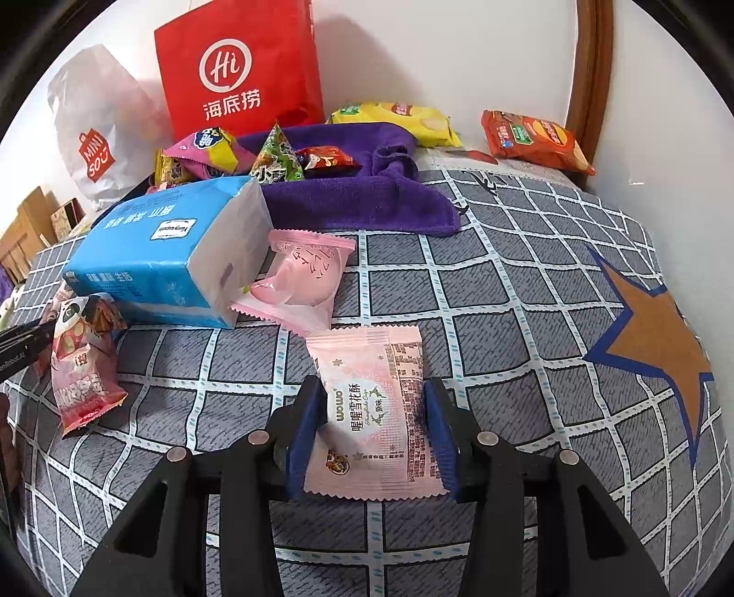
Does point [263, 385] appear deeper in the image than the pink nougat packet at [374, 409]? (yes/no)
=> yes
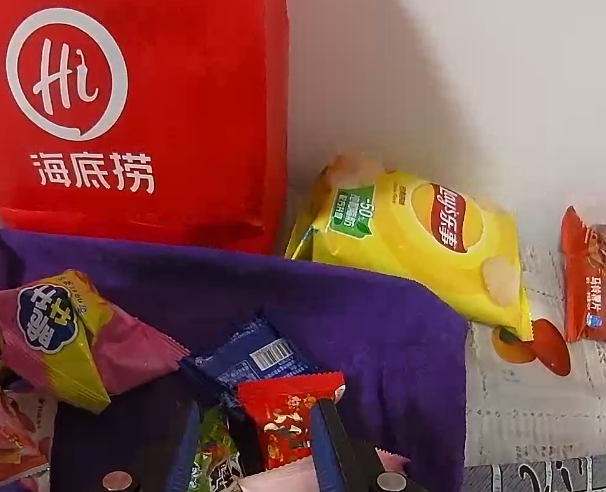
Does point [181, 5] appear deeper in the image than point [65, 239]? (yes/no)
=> no
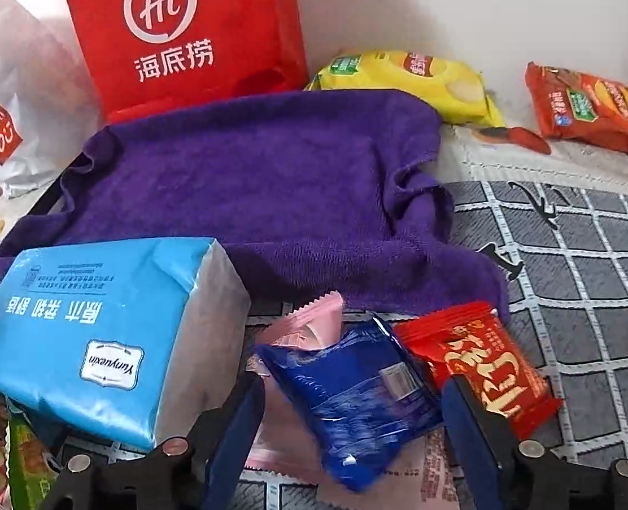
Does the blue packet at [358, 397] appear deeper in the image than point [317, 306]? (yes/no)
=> no
